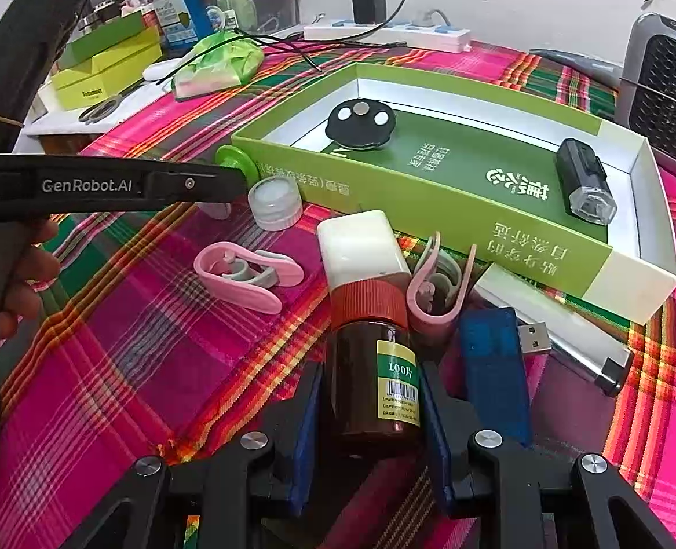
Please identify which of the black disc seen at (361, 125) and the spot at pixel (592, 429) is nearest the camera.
The spot at pixel (592, 429)
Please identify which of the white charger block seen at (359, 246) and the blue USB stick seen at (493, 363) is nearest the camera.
The blue USB stick
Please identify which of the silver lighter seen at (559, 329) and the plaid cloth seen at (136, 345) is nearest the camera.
The silver lighter
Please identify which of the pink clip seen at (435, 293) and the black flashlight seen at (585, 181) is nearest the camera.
The pink clip
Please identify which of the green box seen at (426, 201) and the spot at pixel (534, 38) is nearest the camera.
The green box seen at (426, 201)
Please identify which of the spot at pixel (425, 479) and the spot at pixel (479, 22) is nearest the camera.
The spot at pixel (425, 479)
